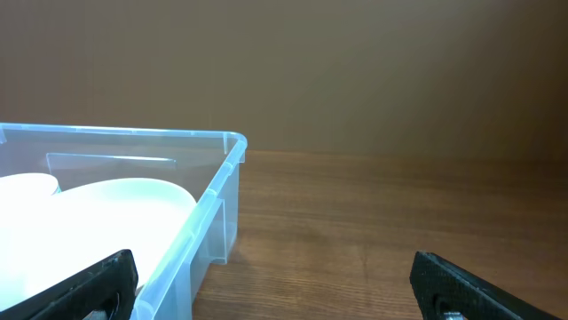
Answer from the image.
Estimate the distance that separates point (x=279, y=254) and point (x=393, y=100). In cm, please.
Estimated: 39.0 cm.
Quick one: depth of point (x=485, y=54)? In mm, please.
Roughly 522 mm.
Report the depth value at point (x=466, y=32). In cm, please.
50.9 cm.
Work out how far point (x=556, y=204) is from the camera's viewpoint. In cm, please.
Around 45.3 cm.
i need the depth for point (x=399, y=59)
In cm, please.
53.9 cm, roughly.
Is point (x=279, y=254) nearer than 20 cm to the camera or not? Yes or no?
No.
